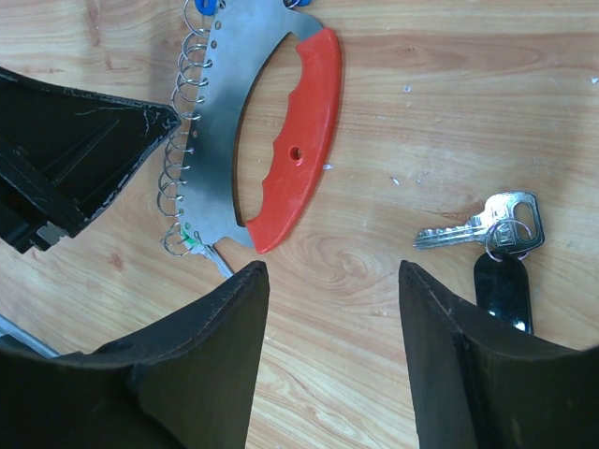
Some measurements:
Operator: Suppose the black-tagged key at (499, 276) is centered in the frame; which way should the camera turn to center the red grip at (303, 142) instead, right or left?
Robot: left
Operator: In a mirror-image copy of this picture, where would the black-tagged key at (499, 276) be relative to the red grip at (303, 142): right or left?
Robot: left
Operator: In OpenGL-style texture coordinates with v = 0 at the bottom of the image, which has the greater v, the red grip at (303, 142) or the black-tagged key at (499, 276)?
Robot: the red grip
